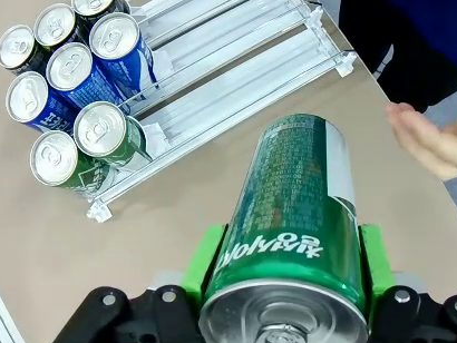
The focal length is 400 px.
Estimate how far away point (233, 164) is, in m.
0.484
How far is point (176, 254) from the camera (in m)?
0.454
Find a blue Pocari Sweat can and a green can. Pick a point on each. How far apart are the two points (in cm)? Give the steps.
Blue Pocari Sweat can: pixel (122, 52), depth ≈ 35.8 cm
Green can: pixel (285, 296), depth ≈ 9.7 cm
Difference in the image plane ≈ 19.6 cm
Depth difference = 35.8 - 9.7 = 26.1 cm
Total distance = sqrt(difference in the image plane^2 + depth difference^2) = sqrt(19.6^2 + 26.1^2) = 32.6 cm
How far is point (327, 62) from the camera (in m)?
0.521
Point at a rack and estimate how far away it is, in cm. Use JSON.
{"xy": [235, 35], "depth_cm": 51.6}
